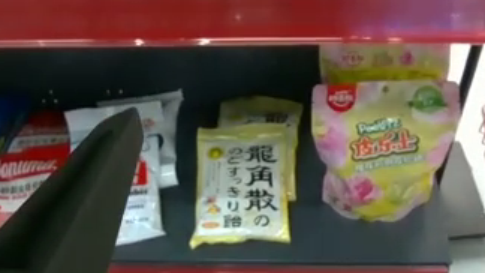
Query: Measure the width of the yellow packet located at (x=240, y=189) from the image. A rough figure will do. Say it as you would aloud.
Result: one hundred twenty-one millimetres
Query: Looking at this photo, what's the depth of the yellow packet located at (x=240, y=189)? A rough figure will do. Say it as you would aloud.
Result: six hundred ninety-three millimetres
